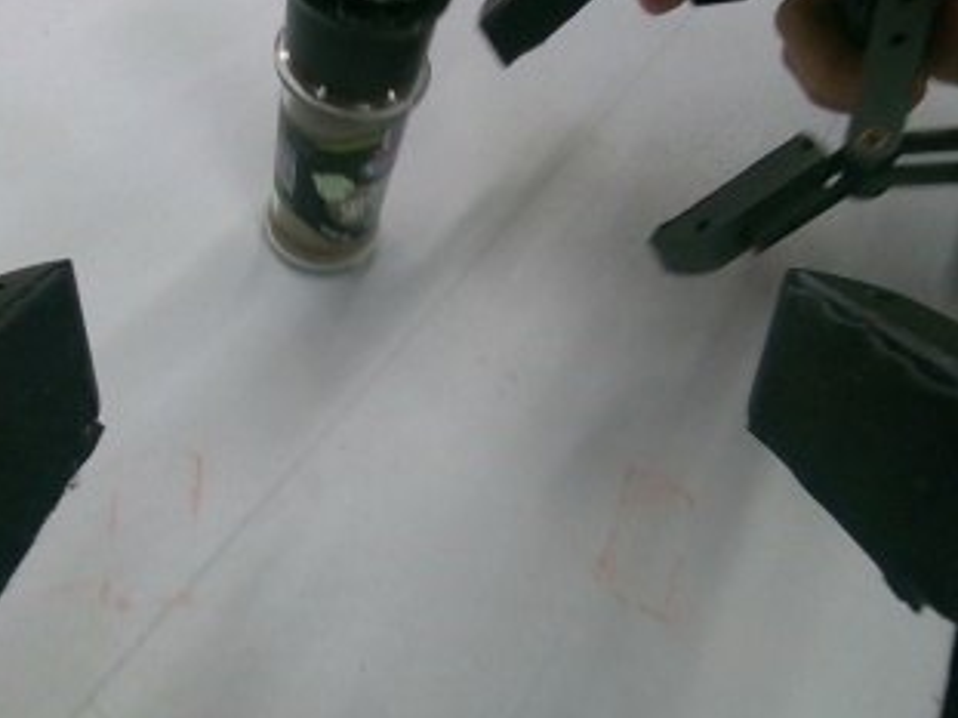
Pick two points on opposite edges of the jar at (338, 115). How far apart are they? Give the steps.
Physical size ≈ 3.5 cm
Edge pixels: (280, 103), (406, 131)
Size in pixels = √((406 - 280)² + (131 - 103)²) = 129 px
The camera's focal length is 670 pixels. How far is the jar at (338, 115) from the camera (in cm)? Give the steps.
Depth = focal length × physical size / size in pixels = 670 × 3.5 / 129 = 18.2 cm
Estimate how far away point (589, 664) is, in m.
0.192
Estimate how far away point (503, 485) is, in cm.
21.3
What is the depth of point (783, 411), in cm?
8.3
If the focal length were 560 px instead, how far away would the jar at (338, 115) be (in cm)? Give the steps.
Depth = focal length × physical size / size in pixels = 560 × 3.5 / 129 = 15.2 cm
